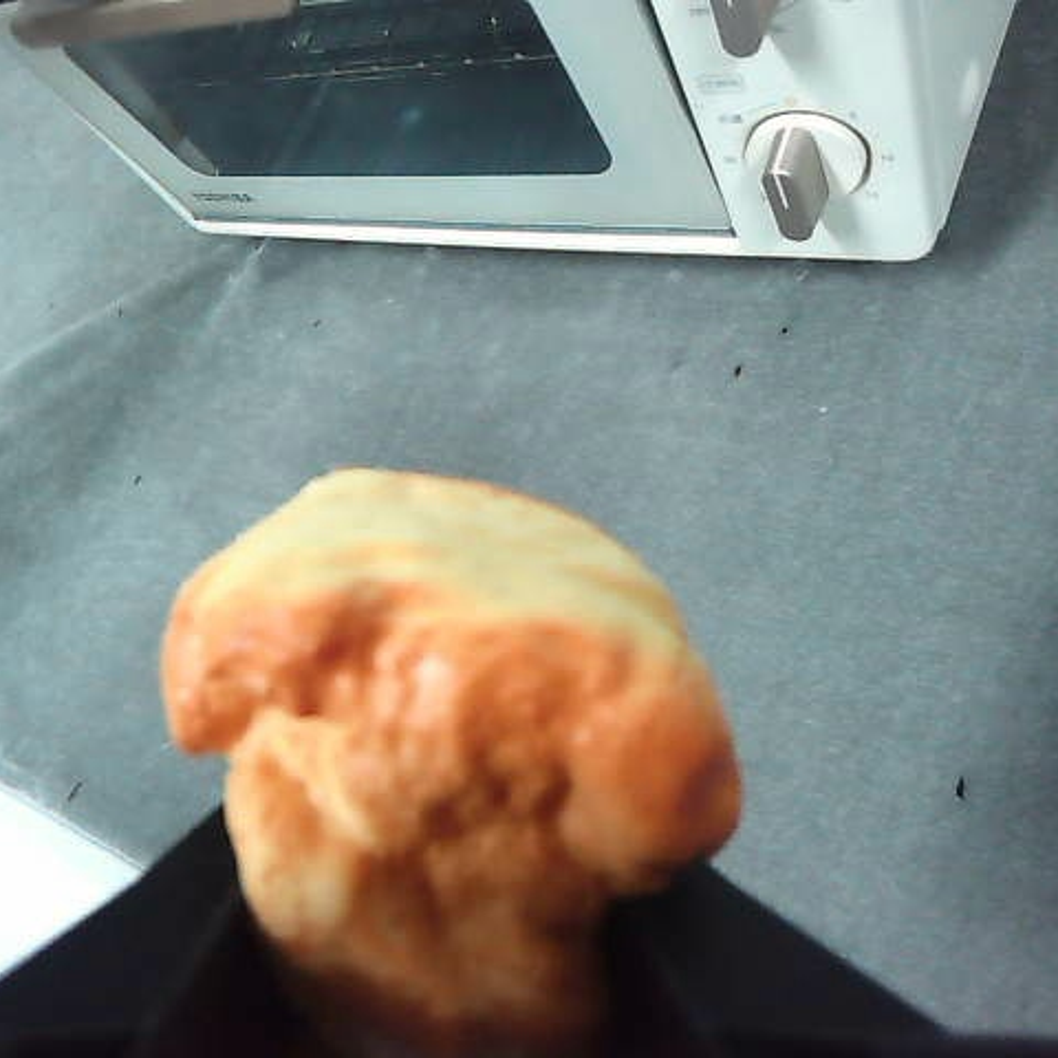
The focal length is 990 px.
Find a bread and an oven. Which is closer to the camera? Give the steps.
Bread: pixel (439, 715), depth ≈ 7.3 cm
Oven: pixel (583, 113), depth ≈ 33.6 cm
Depths: 7.3 < 33.6
Closer: bread
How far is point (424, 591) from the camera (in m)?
0.080
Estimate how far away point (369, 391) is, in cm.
45.7
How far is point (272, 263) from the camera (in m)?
0.527
